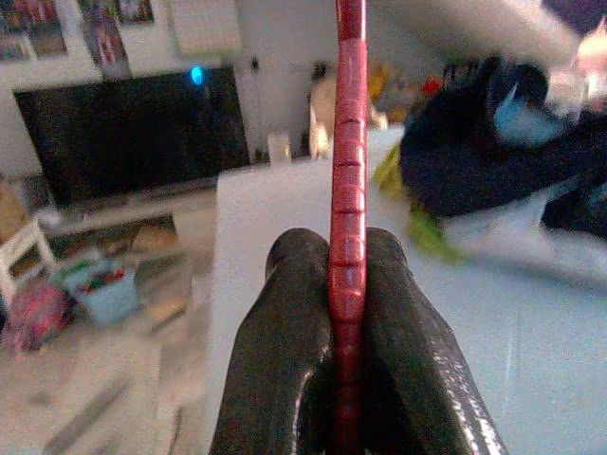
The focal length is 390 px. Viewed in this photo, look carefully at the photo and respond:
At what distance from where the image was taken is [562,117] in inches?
14.40

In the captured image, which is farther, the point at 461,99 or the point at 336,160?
the point at 461,99

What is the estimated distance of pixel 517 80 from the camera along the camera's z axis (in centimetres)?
39.0

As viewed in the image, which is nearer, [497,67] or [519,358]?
[519,358]

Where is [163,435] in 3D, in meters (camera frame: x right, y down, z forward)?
(-0.407, 0.599, 1.080)

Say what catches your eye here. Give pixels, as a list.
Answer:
- dark television (133, 128)

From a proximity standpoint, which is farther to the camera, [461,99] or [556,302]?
[461,99]

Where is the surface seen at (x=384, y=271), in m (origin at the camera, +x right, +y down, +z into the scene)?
(0.014, 0.009, 0.072)

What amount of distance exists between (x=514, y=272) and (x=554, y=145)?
121mm

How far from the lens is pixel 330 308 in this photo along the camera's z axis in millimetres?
66

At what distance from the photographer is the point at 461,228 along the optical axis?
34.1 centimetres

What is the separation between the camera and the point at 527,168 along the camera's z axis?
0.326m

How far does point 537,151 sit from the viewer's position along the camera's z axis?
340 mm

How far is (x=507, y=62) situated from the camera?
0.386 m

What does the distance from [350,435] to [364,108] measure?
2.59 inches

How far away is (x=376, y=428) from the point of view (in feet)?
0.192

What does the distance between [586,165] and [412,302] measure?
0.330m

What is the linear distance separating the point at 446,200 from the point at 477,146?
0.083 m
